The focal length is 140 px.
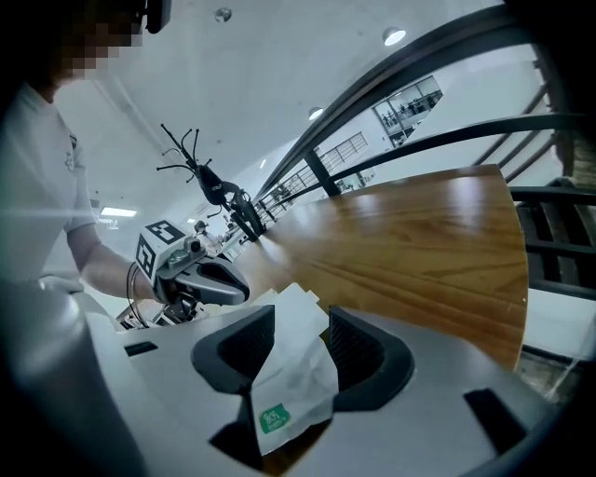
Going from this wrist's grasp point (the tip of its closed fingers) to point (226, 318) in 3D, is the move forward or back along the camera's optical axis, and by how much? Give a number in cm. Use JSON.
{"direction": "back", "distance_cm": 4.0}

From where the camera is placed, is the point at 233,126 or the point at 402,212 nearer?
the point at 402,212

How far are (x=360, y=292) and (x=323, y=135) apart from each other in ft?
1.853

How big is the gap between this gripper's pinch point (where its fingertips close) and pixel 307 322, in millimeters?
91

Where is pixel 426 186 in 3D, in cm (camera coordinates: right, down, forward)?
(26.8, -10.9, 22.5)

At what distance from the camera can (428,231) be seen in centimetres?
15.9

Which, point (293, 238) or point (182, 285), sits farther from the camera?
point (293, 238)

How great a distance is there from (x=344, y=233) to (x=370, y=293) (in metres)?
0.167

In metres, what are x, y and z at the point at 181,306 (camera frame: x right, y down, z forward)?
(-0.197, 0.114, 0.180)

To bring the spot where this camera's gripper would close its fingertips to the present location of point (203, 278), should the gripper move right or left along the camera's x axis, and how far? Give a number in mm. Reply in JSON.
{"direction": "left", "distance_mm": 131}

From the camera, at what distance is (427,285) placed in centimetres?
11.4

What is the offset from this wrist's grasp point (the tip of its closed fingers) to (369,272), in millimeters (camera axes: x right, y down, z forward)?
(105, -6, 76)

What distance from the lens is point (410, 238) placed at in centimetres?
17.4

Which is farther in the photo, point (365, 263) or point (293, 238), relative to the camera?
point (293, 238)

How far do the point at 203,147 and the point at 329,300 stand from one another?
4671mm

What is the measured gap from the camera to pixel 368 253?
0.210 meters

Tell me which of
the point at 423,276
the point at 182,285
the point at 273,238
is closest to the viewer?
the point at 423,276

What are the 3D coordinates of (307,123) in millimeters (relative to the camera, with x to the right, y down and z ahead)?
(314, -4292, 4382)

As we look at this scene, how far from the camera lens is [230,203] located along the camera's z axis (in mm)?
883

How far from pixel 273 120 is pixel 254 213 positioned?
13.533 ft

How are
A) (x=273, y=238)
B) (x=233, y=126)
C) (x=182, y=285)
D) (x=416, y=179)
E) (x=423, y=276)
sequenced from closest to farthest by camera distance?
(x=423, y=276) → (x=182, y=285) → (x=416, y=179) → (x=273, y=238) → (x=233, y=126)

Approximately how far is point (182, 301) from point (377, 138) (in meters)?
7.969

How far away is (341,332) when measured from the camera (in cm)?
7.7

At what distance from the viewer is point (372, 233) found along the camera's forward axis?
0.242m

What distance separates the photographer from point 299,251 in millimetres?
378

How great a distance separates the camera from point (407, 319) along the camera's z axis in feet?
0.347

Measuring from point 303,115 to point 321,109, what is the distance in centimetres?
101.5
